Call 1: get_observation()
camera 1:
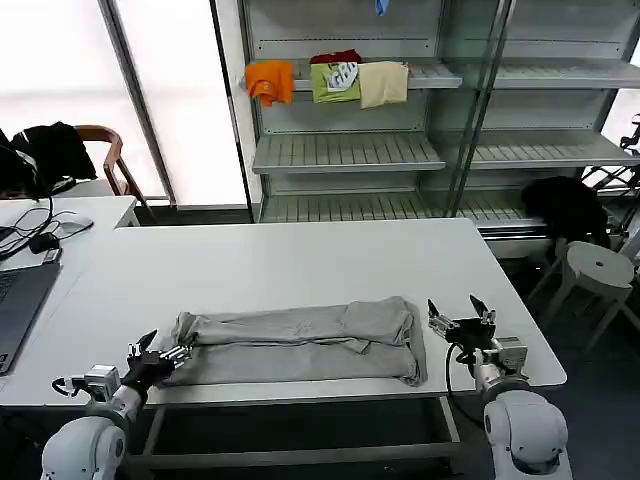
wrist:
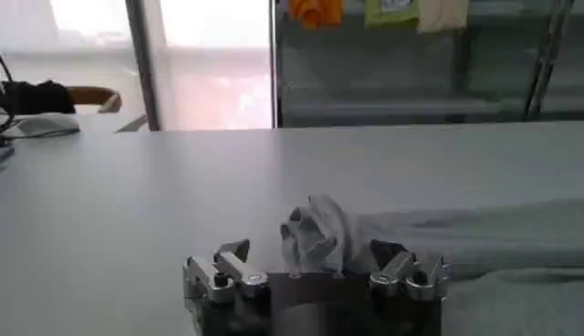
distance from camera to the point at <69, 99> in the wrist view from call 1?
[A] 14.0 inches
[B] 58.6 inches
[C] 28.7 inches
B
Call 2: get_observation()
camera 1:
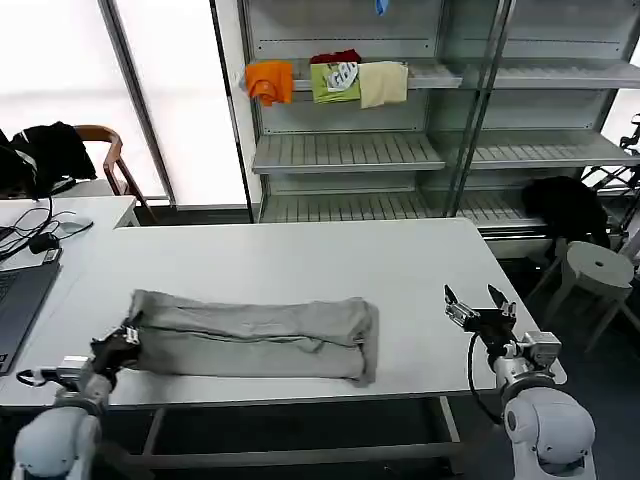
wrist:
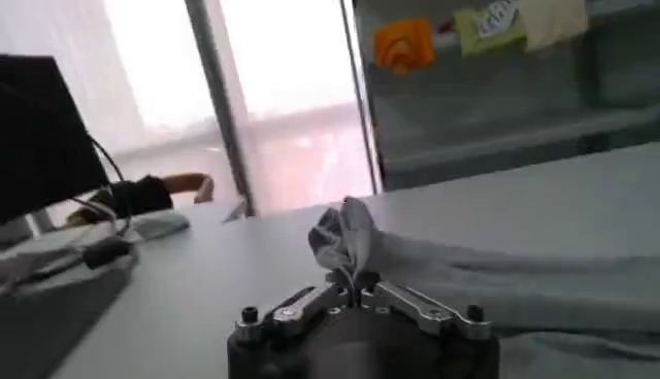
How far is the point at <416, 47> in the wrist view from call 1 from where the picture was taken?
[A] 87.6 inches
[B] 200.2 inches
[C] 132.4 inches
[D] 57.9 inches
D
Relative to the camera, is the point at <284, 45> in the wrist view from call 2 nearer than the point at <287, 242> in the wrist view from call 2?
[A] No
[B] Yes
A
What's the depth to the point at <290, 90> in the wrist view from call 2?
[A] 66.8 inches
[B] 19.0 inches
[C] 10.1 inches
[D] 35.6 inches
A
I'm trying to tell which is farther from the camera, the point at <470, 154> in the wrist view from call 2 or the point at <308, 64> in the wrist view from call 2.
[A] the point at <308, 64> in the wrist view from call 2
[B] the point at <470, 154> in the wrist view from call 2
A
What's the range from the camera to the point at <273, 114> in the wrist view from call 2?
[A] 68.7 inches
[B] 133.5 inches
A
